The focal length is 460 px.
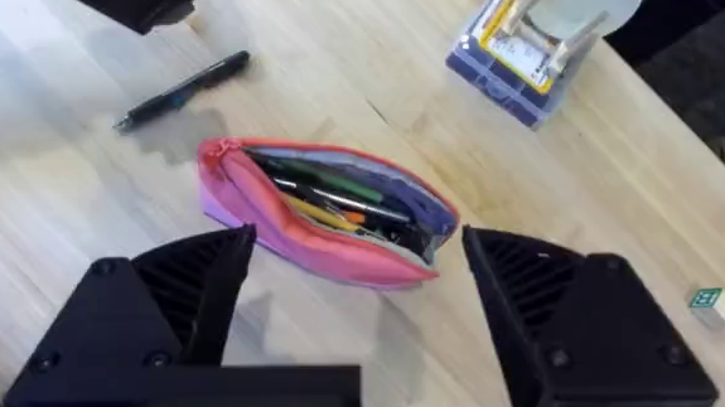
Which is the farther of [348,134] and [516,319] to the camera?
[348,134]

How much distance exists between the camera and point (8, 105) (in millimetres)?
398

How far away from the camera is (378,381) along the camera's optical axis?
42.3 centimetres

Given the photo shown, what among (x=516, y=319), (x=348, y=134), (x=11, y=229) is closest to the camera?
(x=516, y=319)

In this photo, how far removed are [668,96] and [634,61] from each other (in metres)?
0.58

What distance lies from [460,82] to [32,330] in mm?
473

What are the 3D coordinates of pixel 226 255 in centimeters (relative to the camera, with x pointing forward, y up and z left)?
(17.3, -1.9, 5.1)

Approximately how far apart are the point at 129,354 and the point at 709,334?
61.3 cm

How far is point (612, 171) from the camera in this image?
0.55 metres

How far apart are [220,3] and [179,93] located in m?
0.11

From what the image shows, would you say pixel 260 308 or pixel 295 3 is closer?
pixel 260 308

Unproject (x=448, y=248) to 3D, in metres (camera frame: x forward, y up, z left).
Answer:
(0.471, -0.046, -0.087)

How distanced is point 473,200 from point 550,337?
14.35 inches

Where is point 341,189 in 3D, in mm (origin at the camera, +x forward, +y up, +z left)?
(424, 13, 20)

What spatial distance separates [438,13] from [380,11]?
0.236 ft

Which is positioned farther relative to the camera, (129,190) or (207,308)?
(129,190)

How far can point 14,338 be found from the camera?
0.36 metres

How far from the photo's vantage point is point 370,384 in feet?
1.38

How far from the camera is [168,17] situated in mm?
265

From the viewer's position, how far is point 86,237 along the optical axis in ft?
1.28

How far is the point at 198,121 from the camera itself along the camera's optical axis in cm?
43.8

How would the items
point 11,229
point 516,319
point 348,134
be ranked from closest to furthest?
1. point 516,319
2. point 11,229
3. point 348,134

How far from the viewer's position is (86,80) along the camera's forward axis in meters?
0.42
